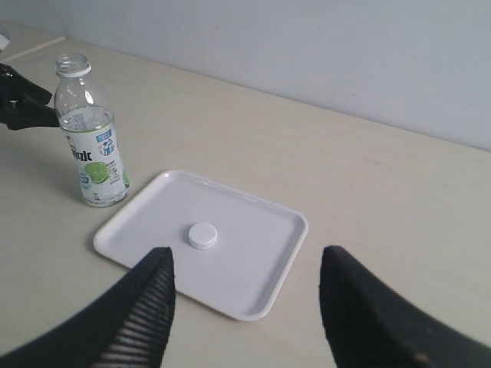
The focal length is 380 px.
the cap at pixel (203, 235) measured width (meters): 0.043
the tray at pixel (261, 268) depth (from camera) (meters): 0.507
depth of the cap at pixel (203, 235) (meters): 0.527
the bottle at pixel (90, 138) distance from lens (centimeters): 48.8
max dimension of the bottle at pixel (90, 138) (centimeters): 22.2
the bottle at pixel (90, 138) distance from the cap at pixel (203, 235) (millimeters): 197
